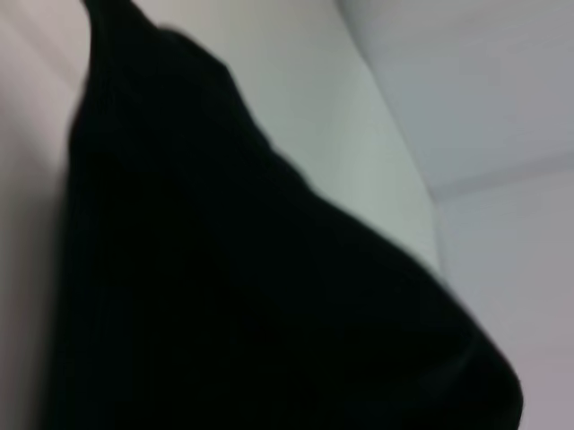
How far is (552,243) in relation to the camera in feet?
2.991

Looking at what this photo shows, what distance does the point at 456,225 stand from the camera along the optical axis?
3.394 ft

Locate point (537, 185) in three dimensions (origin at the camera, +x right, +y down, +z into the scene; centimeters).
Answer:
(45.6, -5.8, 97.9)

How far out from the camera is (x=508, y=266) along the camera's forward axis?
3.070 ft

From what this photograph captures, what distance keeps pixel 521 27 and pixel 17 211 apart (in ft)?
2.690

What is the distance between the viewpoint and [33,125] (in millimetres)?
273

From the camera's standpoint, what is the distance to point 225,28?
496 mm

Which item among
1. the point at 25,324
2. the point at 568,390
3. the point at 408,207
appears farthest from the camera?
the point at 408,207

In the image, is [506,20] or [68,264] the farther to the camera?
[506,20]

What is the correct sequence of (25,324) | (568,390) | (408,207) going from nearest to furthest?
(25,324) < (568,390) < (408,207)

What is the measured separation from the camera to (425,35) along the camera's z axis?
875 millimetres

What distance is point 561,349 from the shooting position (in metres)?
0.821

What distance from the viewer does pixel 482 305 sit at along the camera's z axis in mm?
926

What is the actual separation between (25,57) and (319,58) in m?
0.505

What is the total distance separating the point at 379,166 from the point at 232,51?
0.428 metres

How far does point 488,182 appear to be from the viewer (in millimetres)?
1041

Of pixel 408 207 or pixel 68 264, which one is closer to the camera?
pixel 68 264

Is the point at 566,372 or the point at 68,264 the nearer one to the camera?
the point at 68,264

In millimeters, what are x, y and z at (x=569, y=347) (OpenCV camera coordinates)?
(428, 192, 817)

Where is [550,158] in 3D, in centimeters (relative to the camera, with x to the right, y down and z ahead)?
(48.5, -10.9, 99.3)

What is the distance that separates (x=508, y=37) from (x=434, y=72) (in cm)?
12.3

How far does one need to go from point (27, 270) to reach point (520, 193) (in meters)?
0.927

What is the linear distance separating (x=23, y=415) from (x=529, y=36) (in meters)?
0.876
